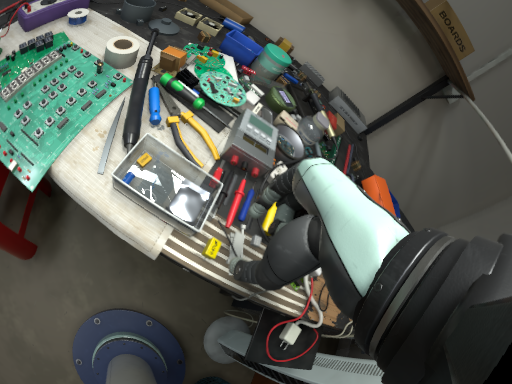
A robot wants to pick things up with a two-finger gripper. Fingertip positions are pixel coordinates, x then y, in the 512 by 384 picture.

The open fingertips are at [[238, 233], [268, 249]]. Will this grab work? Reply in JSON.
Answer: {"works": true}

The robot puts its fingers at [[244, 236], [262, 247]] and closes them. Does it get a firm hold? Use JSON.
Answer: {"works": true}

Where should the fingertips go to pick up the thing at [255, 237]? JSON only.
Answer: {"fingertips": [[244, 237], [263, 246]]}

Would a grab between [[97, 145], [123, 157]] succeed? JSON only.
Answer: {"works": false, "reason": "slips"}

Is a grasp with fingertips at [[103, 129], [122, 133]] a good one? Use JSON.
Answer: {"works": true}

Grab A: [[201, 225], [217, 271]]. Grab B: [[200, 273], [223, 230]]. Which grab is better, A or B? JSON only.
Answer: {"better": "B", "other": "blocked"}

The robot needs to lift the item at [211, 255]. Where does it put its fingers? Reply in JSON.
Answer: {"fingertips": [[201, 265], [216, 233]]}

